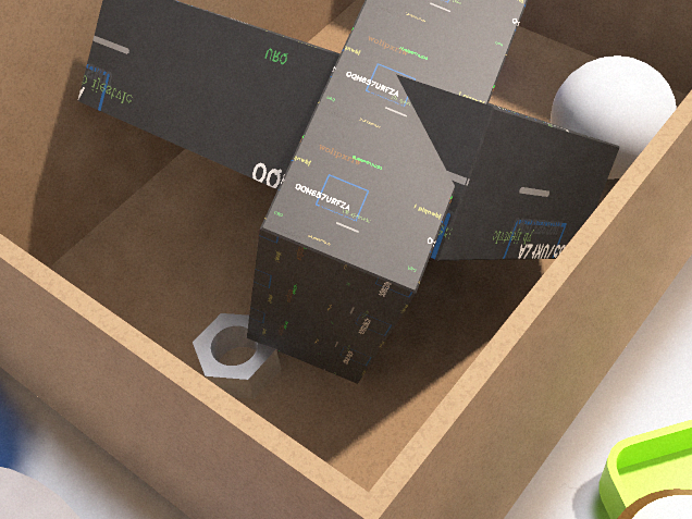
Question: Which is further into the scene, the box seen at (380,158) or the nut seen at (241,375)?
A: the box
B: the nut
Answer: B

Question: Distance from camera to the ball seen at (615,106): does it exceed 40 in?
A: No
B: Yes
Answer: A

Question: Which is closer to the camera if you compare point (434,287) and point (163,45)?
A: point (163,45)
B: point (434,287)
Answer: A

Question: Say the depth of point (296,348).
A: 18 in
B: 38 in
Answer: A

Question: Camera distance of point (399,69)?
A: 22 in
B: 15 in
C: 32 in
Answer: B

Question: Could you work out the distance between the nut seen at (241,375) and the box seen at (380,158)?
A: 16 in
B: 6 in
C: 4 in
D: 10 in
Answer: B

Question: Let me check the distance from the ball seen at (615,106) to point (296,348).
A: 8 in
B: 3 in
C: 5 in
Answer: A

